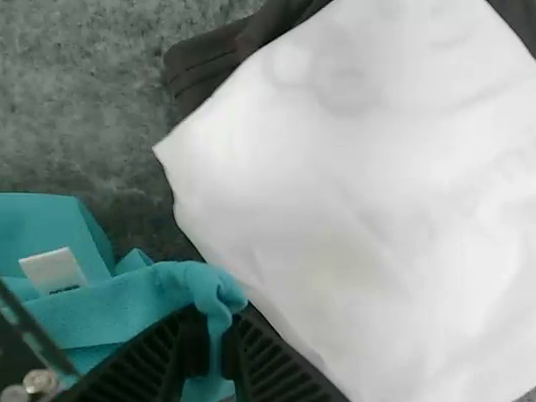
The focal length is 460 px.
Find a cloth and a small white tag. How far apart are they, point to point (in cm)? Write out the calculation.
Cloth: at (130, 294), depth ≈ 14.0 cm
Small white tag: at (54, 271), depth ≈ 14.0 cm
Gap across the image ≈ 2.4 cm
Depth gap = 14.0 - 14.0 = 0.0 cm
Total distance = √(gap across the image² + depth gap²) = √(2.4² + 0.0²) = 2.4 cm
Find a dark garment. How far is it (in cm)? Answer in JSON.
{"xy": [199, 62], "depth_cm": 19.6}
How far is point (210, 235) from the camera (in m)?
0.17
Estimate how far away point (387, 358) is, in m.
0.16
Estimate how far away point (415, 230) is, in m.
0.17
